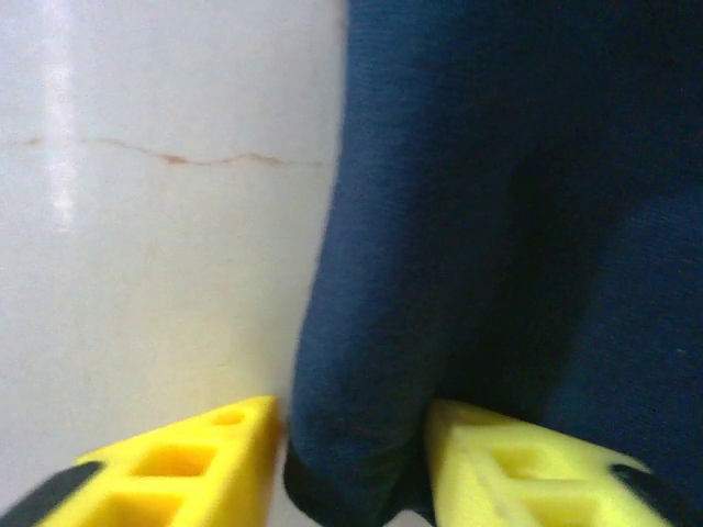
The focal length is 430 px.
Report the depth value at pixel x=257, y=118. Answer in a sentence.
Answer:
From the viewpoint of this photo, pixel x=257, y=118 is 2.9 inches away.
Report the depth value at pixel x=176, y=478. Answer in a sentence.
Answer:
From the viewpoint of this photo, pixel x=176, y=478 is 2.4 inches away.
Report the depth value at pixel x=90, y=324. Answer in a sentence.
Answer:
From the viewpoint of this photo, pixel x=90, y=324 is 3.3 inches away.
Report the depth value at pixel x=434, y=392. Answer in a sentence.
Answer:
From the viewpoint of this photo, pixel x=434, y=392 is 3.2 inches away.
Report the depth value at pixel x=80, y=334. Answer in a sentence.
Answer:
From the viewpoint of this photo, pixel x=80, y=334 is 3.3 inches away.
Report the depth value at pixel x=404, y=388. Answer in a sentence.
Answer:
From the viewpoint of this photo, pixel x=404, y=388 is 2.7 inches away.
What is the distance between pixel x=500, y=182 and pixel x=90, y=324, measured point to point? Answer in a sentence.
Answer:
The estimated distance from pixel x=90, y=324 to pixel x=500, y=182 is 3.1 inches.
